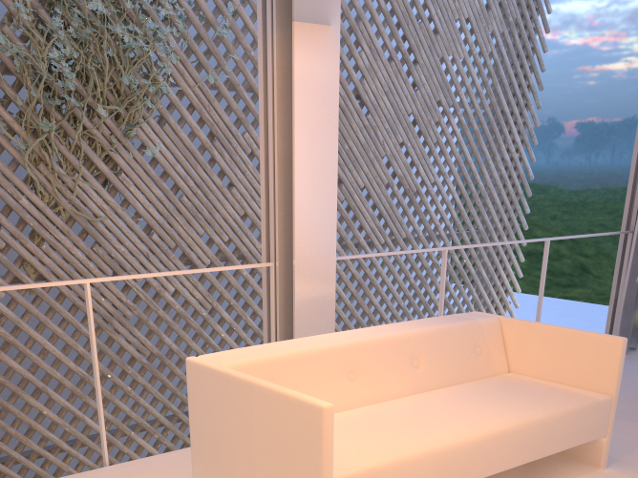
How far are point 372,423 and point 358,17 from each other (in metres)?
3.40

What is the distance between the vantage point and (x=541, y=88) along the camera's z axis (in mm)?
6041

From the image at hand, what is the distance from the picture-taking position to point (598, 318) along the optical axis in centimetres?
1225

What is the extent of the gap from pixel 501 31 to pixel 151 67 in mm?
2667

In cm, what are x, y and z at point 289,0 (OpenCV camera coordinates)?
(-8, -57, 232)

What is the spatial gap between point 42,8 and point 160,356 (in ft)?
4.80

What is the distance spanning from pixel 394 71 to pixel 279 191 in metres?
2.76

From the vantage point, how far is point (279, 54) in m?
2.31

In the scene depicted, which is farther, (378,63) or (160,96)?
(378,63)

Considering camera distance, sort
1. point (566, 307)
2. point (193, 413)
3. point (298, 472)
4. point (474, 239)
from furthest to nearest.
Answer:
point (566, 307)
point (474, 239)
point (193, 413)
point (298, 472)

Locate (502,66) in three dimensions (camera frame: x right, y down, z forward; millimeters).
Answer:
(1189, -1038, 5812)

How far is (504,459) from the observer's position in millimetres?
1749

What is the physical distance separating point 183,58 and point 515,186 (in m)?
2.89

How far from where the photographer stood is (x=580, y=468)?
6.67 feet

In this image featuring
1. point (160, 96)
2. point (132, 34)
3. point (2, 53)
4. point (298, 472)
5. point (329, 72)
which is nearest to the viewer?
point (298, 472)

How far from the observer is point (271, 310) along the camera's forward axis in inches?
93.4

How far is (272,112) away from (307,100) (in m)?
0.11

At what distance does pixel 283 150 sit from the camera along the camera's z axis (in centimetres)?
233

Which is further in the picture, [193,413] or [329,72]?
[329,72]

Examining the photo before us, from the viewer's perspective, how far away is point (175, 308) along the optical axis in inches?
154

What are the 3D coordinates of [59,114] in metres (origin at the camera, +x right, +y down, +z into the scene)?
(-1.04, -0.46, 3.48)

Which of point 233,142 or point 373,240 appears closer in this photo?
point 233,142

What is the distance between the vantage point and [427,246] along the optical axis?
5.29 metres
